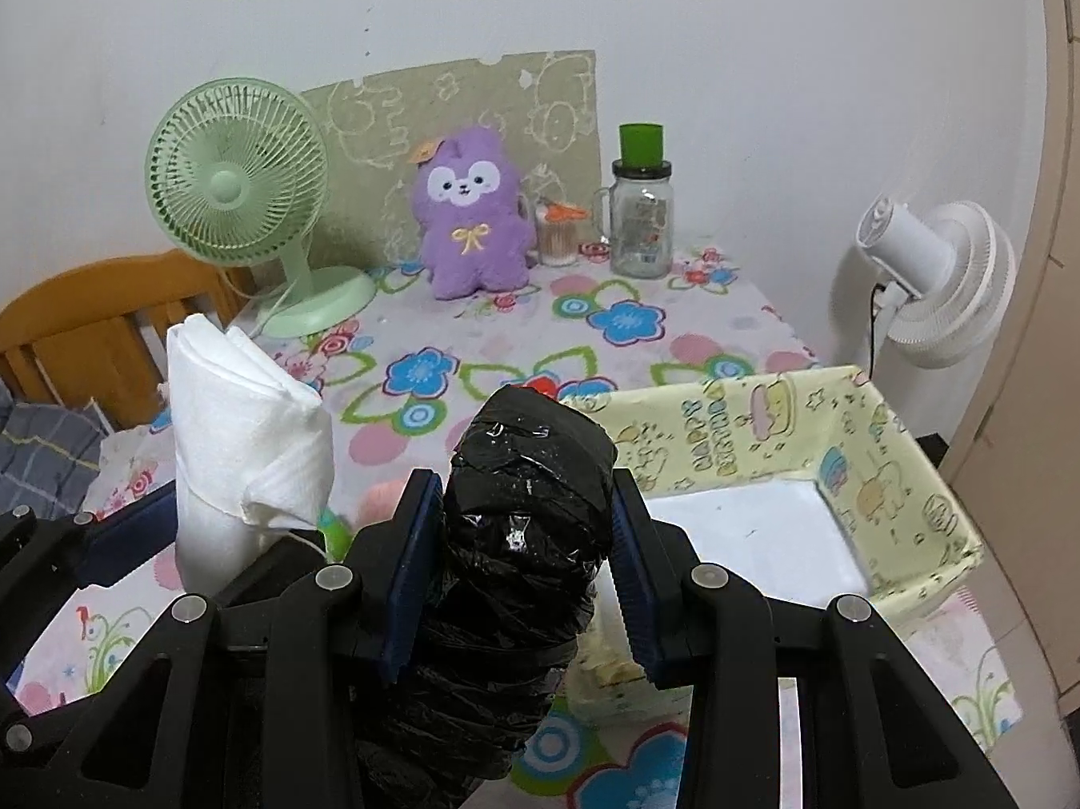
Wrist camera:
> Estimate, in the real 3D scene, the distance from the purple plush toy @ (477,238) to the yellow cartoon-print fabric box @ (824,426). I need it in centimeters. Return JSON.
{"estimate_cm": 43.3}
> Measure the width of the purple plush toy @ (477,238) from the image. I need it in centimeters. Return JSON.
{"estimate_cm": 12.9}
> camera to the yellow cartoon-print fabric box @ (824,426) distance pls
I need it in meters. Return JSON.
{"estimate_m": 0.277}
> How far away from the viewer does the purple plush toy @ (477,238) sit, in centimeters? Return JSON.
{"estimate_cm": 57.5}
